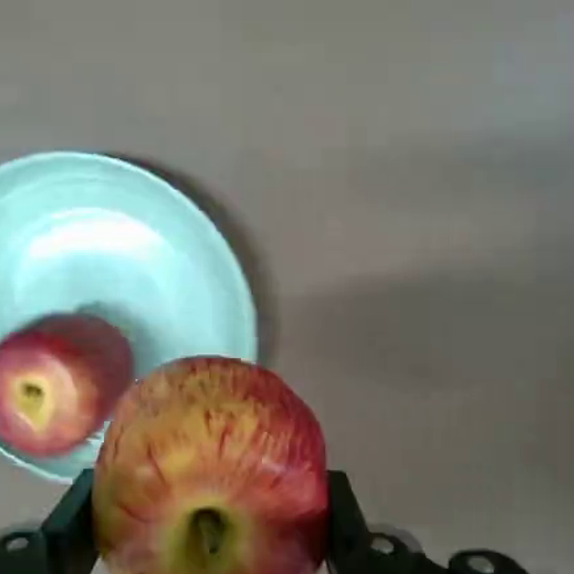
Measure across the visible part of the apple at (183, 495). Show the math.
Actual size ≈ 5.8 cm
Edge pixels: (94, 495), (327, 495)
Size in the image = 327 − 94 = 233 px
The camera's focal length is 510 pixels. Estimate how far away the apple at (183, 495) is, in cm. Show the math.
Depth = focal length × actual size / size in the image = 510 × 5.8 / 233 = 12.7 cm
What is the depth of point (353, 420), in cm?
31.6
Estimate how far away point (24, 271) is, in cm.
30.7
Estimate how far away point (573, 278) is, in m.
0.279
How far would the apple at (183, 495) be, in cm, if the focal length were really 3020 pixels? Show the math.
Depth = focal length × actual size / size in the image = 3020 × 5.8 / 233 = 75.2 cm
